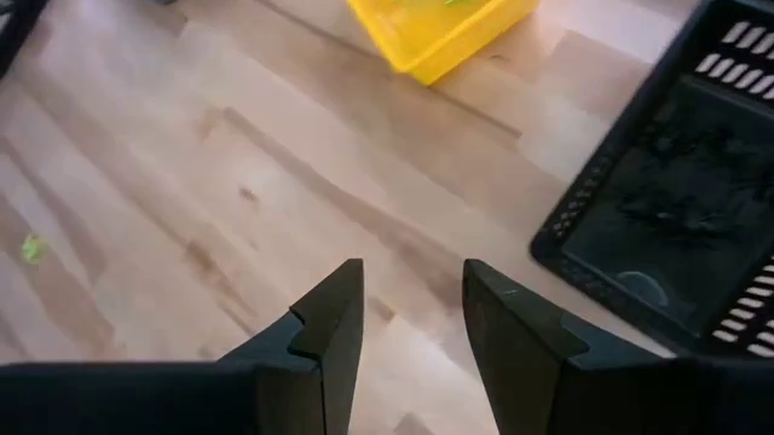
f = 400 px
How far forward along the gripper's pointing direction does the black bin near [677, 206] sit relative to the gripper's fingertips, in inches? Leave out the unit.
4.5
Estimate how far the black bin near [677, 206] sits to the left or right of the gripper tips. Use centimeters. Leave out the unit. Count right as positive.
+15.4
